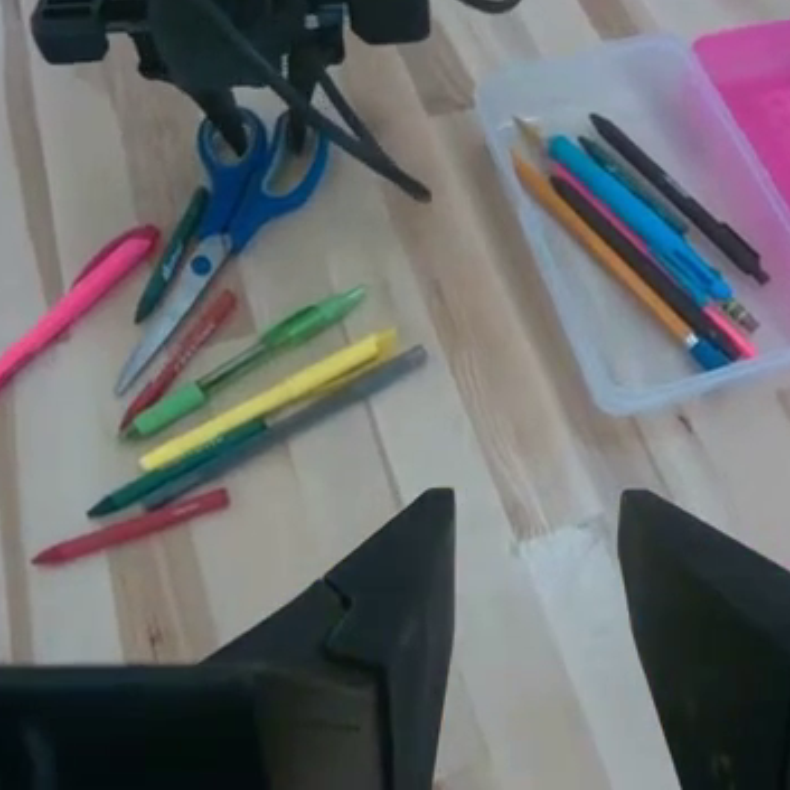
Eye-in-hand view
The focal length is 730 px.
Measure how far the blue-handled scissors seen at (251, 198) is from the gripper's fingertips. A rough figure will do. 34 cm
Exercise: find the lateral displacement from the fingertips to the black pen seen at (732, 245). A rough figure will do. right 13 cm
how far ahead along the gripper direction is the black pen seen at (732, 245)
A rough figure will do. 30 cm
